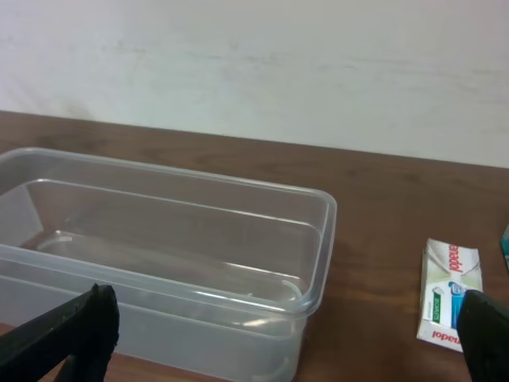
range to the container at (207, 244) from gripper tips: 27 cm.
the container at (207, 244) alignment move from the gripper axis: 8 cm left, then 12 cm down.
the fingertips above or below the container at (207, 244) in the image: Below.
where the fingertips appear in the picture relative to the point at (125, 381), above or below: Above.
